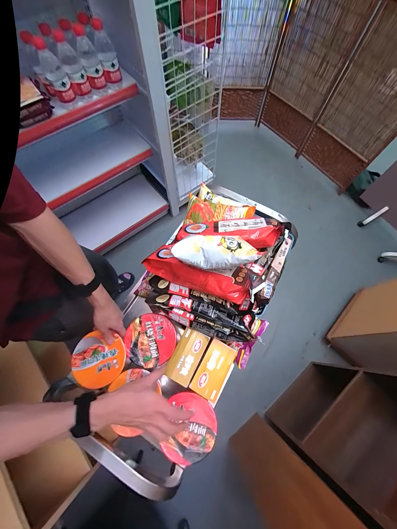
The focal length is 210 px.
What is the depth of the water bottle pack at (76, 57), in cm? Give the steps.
Edges: (33, 78), (116, 52)
True size ≈ 30.0 cm
Size in pixels = √((116 - 33)² + (78 - 52)²) = 87 px
Distance = focal length · true size / size in pixels = 210 · 30.0 / 87 = 72.4 cm
